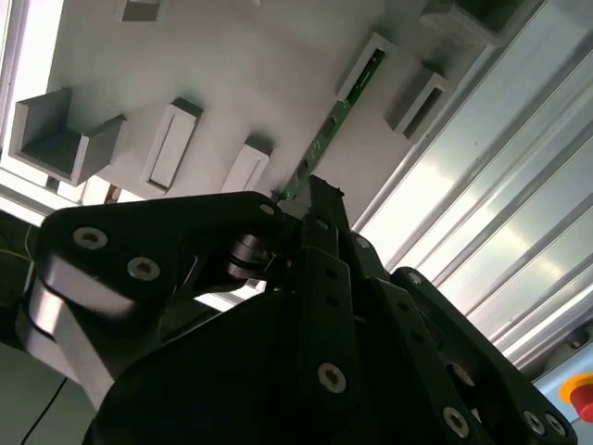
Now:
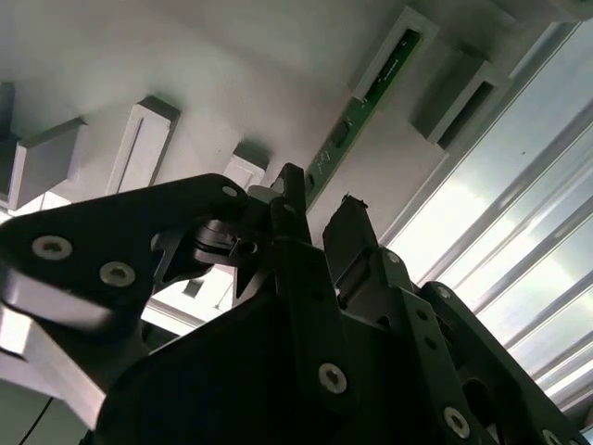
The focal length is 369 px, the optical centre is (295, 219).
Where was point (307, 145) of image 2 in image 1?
[302, 137]
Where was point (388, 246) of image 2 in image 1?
[370, 220]
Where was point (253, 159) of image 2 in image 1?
[260, 148]
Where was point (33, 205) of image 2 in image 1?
[81, 186]
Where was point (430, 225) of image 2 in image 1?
[403, 203]
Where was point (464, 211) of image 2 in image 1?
[431, 191]
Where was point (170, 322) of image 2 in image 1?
hidden
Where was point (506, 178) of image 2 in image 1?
[463, 164]
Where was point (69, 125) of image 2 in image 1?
[115, 121]
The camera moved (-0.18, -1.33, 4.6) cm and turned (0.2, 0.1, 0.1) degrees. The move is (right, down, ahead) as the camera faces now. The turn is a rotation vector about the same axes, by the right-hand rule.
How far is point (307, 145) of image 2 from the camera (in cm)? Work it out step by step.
Match in image 1: (302, 137)
Lens distortion: small
With the camera's turn undone = (302, 137) rotated by (-0.2, -0.1, -0.1) degrees = (301, 138)
Disparity in y = 138 - 145 = -7 px, too small to triangulate
Depth by eye ≈ 17.7 cm
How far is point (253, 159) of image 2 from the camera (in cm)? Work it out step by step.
Match in image 1: (260, 148)
Lens distortion: small
With the camera's turn undone = (260, 148) rotated by (-0.2, -0.1, -0.1) degrees = (259, 149)
Disparity in y = 149 - 159 = -10 px
Pixels from centre = 149 - 219 = -70 px
Depth = (focal length * move down - pixels from centre * move ahead) / disparity = (369 * (-1.33) - (-70) * 4.6) / (-10) = (-490.77 - (-322)) / (-10) = -168.77 / (-10) = 16.9 cm
